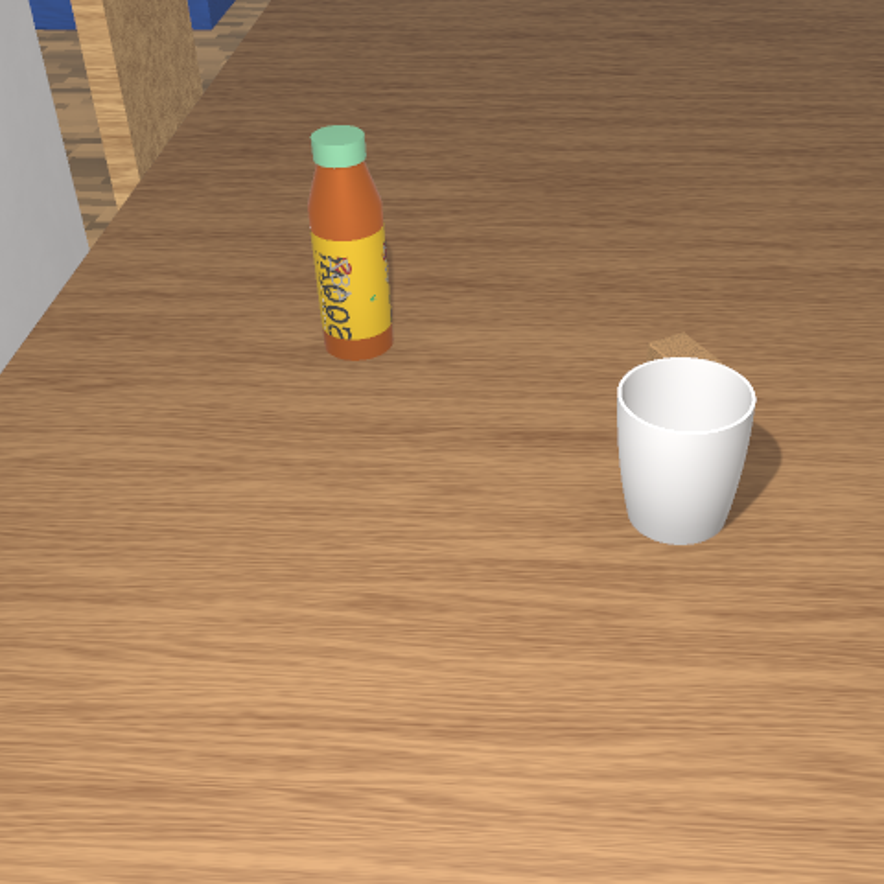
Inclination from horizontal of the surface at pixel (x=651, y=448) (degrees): 88 deg
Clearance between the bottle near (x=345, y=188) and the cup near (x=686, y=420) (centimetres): 19.4 centimeters
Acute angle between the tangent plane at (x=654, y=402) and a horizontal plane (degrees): 86 deg
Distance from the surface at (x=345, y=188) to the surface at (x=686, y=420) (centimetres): 23.4 centimeters
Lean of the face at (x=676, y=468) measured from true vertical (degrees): 4 deg
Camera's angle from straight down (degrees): 54 deg
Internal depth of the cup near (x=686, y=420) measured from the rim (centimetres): 7.0 centimeters
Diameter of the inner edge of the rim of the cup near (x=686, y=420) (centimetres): 6.2 centimeters
